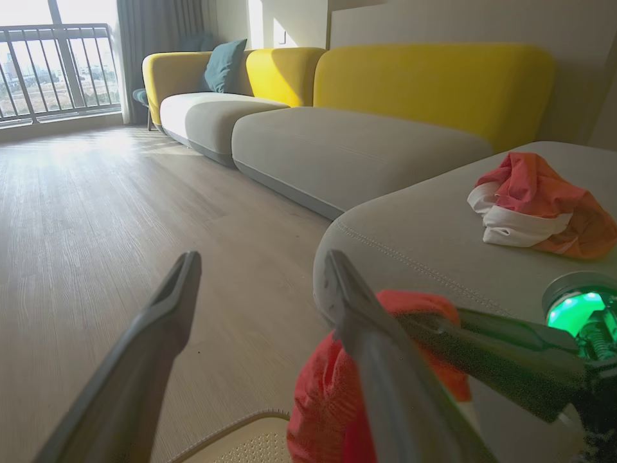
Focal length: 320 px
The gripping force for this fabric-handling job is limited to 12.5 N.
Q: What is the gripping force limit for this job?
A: 12.5 N
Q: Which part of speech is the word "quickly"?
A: An adverb
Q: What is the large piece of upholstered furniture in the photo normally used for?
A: It is normally used for sitting or lounging on.
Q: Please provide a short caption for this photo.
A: Robot gripper tidying fabric in a sunlit living room
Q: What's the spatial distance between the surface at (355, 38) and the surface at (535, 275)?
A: about 177 cm
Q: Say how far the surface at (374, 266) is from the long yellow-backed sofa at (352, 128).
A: about 83 cm
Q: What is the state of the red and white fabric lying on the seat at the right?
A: Crumpled
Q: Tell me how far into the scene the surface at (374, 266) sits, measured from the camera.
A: about 57 cm
